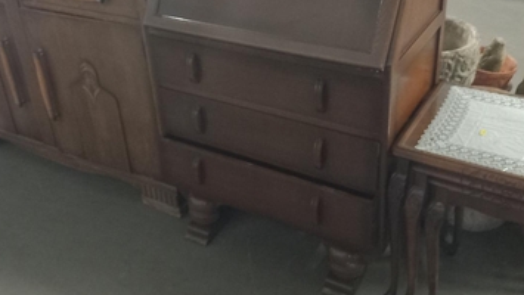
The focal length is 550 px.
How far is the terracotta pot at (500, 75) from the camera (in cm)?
184.2
